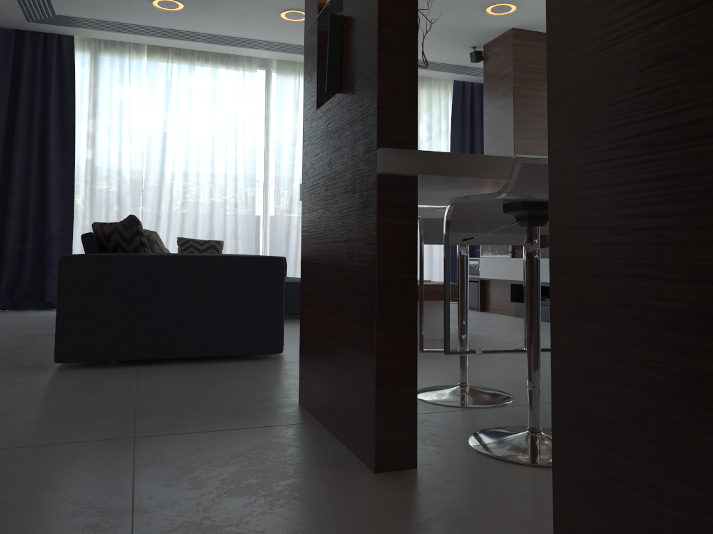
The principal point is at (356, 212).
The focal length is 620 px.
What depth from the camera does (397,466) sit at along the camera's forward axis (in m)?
1.44

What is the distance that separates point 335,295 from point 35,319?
3872 mm

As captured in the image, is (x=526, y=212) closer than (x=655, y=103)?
No

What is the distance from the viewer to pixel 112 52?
5965 mm

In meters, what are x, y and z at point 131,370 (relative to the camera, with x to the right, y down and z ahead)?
(-0.98, 0.69, 2.68)

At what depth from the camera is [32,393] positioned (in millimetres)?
2217

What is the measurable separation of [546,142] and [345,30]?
4139mm

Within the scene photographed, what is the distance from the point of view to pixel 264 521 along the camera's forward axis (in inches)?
45.8

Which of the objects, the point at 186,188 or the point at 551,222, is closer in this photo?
the point at 551,222

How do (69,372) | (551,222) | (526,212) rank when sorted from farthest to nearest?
(69,372) > (526,212) > (551,222)

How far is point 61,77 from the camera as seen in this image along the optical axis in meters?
5.76

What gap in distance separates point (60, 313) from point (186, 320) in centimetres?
53

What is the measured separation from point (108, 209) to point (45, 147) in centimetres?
78

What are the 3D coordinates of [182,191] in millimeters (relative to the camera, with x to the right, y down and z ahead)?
(-1729, -205, 6096)

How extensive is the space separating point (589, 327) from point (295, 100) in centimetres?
591

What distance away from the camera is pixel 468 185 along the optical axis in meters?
1.70

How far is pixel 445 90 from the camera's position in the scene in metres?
7.09

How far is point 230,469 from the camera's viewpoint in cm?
144

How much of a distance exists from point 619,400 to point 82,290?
8.20 ft

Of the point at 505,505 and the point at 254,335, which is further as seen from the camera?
the point at 254,335

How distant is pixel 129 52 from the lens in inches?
236

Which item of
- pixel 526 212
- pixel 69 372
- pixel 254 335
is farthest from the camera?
pixel 254 335

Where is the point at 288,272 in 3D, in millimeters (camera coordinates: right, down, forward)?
(-704, 630, 6375)
